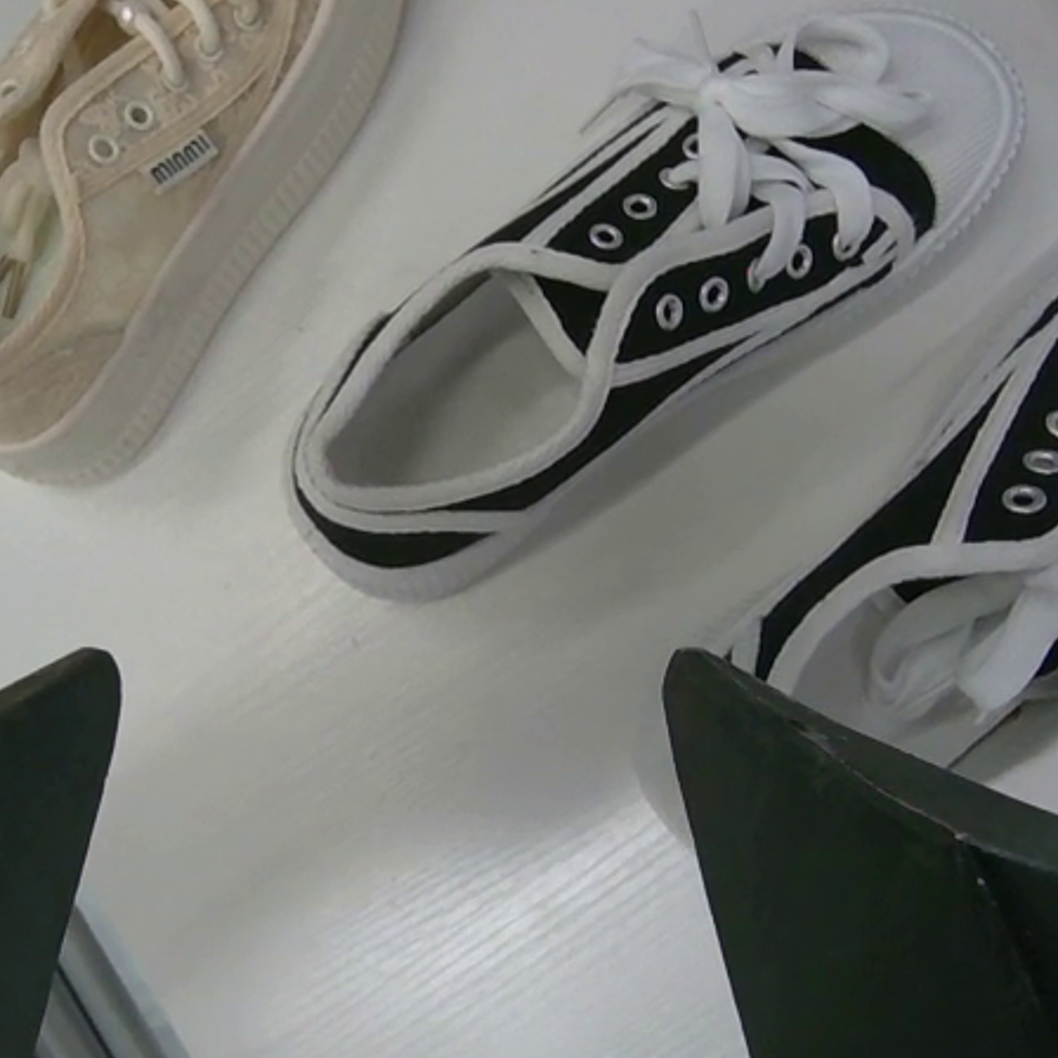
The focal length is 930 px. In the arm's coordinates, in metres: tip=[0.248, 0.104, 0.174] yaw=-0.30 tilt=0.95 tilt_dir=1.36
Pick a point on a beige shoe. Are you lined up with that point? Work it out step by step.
Beige shoe: at (62, 263)
Going straight down, the gripper lands at: (457, 650)
Offset right in the image ≈ -0.107 m
Offset up in the image ≈ 0.110 m
Image right, in the arm's axes = (cos(yaw), sin(yaw)) = (cos(-0.30), sin(-0.30)) = (0.955, -0.296)
Image up, in the arm's axes = (-sin(yaw), cos(yaw)) = (0.296, 0.955)
Move = offset right × image right + offset up × image up = -0.107 × (0.955, -0.296) + 0.110 × (0.296, 0.955) = (-0.070, 0.137) m
Goal = tip + move = (0.248, 0.104) + (-0.070, 0.137) = (0.178, 0.241) m
Distance to move = √((-0.070)² + 0.137²) = 0.154 m
Lined up (within 0.02 m)? 0.154 ≥ 0.02, so no
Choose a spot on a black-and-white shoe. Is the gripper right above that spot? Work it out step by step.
Black-and-white shoe: at (775, 180)
Going straight down, the gripper lands at: (457, 650)
Offset right in the image ≈ 0.090 m
Offset up in the image ≈ 0.126 m
Image right, in the arm's axes = (cos(yaw), sin(yaw)) = (cos(-0.30), sin(-0.30)) = (0.955, -0.296)
Image up, in the arm's axes = (-sin(yaw), cos(yaw)) = (0.296, 0.955)
Move = offset right × image right + offset up × image up = 0.090 × (0.955, -0.296) + 0.126 × (0.296, 0.955) = (0.123, 0.094) m
Goal = tip + move = (0.248, 0.104) + (0.123, 0.094) = (0.371, 0.198) m
Distance to move = √(0.123² + 0.094²) = 0.155 m
Lined up (within 0.02 m)? 0.155 ≥ 0.02, so no
